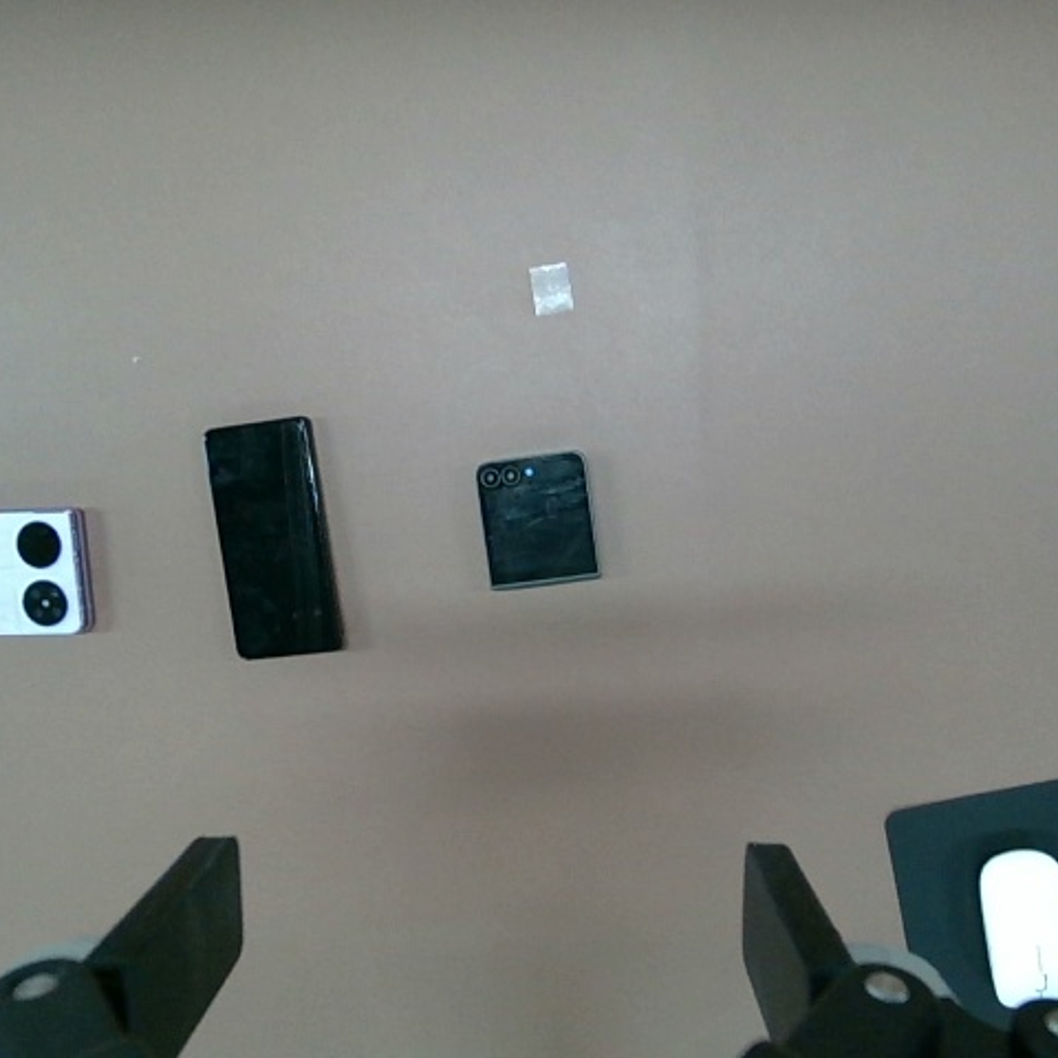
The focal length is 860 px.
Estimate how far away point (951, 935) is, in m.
0.57
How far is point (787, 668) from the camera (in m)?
0.56
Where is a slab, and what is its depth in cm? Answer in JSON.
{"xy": [272, 541], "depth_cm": 56.4}
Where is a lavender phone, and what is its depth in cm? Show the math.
Location: (29, 571)
Opposite edges: (25, 510), (31, 635)
Size in the image = sqrt((31 - 25)^2 + (635 - 510)^2) = 125 px
Real size ≈ 8.6 cm
Distance from the camera = focal length * real size / size in the image = 860 * 8.6 / 125 = 59.2 cm
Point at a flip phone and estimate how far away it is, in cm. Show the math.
Location: (538, 521)
Opposite edges: (529, 456), (545, 585)
Size in the image = sqrt((545 - 529)^2 + (585 - 456)^2) = 130 px
Real size ≈ 8.5 cm
Distance from the camera = focal length * real size / size in the image = 860 * 8.5 / 130 = 56.2 cm
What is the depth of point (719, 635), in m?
0.56
